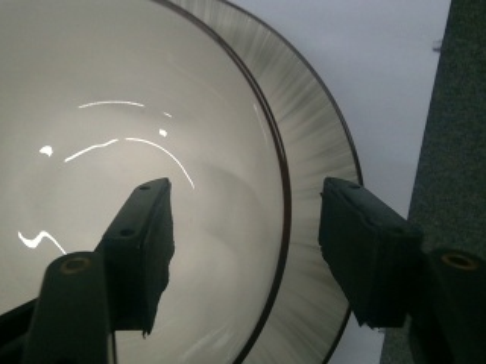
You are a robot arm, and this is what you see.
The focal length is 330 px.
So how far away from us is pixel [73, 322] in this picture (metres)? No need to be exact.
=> 0.05
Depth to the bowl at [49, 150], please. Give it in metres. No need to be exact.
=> 0.15
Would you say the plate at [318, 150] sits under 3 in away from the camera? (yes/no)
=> no
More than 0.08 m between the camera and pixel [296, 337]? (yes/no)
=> yes
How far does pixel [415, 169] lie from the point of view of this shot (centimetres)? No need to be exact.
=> 15
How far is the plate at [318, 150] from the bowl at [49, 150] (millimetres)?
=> 121
